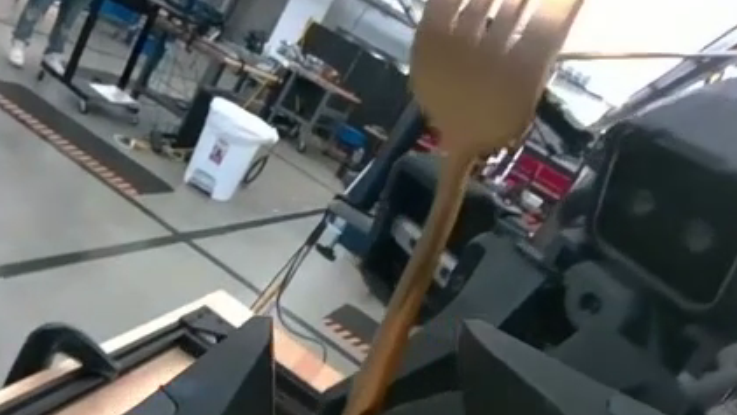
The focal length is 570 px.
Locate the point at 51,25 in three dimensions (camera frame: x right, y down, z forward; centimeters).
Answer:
(-247.6, -142.2, 428.5)

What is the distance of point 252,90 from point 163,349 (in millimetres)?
4397

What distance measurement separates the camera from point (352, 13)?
4.974 metres

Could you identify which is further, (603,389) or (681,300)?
(681,300)

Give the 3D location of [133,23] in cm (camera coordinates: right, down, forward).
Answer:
(-182.2, -142.0, 432.0)

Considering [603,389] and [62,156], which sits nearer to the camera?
[603,389]

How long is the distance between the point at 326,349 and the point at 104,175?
1718 mm

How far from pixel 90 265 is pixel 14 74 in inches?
95.93

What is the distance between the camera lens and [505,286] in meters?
0.170

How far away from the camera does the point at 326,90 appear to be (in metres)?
5.022

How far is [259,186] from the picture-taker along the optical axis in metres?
4.708

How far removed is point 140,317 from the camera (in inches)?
86.57

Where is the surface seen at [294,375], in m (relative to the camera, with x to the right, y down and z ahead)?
(-0.088, 0.200, 0.659)

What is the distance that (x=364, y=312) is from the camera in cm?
327.5

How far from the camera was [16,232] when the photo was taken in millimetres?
2265

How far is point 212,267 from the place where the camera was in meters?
2.959

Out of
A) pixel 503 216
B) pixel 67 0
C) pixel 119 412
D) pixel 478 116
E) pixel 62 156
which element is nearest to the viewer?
pixel 478 116

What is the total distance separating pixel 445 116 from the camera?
0.104 m

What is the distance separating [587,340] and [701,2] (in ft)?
14.420

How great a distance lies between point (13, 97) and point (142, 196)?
1204 mm

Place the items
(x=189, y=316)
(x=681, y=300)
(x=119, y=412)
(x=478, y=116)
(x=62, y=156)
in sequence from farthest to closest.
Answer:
(x=62, y=156), (x=189, y=316), (x=119, y=412), (x=681, y=300), (x=478, y=116)

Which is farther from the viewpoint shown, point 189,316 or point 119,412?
point 189,316

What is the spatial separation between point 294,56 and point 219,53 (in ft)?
2.396
